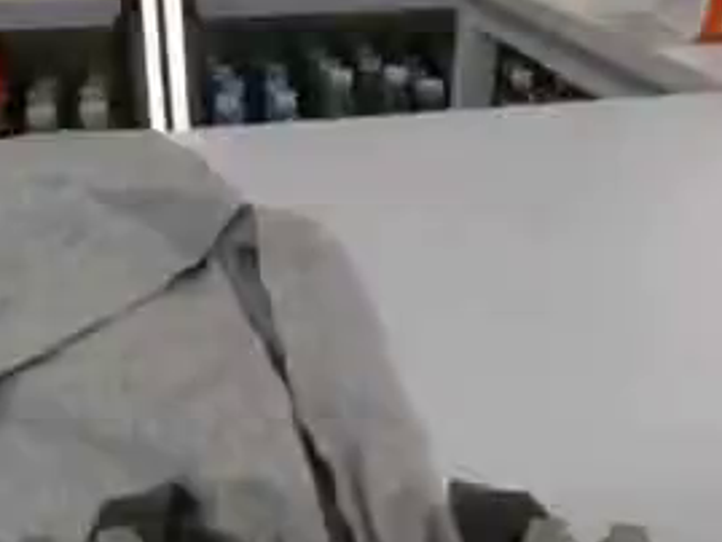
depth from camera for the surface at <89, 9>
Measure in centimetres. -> around 111 cm
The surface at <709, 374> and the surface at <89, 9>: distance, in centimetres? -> around 103 cm
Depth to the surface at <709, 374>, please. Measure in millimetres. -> around 254 mm
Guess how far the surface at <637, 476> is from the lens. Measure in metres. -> around 0.22 m
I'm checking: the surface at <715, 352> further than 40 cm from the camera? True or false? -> false
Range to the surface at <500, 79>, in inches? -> around 52 in
